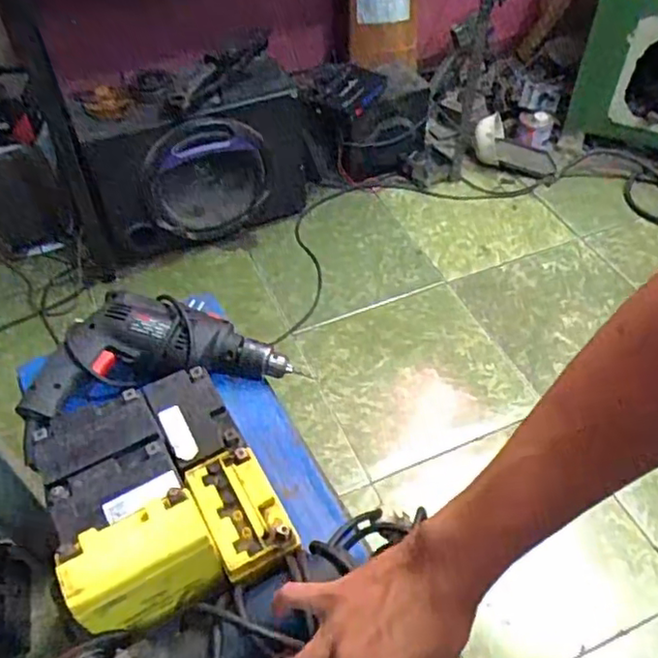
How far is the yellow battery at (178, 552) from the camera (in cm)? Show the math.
Opposite edges: (67, 608), (275, 492)
Actual size ≈ 20.9 cm
Size in pixels = √((275 - 67)² + (608 - 492)²) = 238 px
Focal length ≈ 640 px
Depth = focal length · actual size / size in pixels = 640 · 20.9 / 238 = 56.2 cm
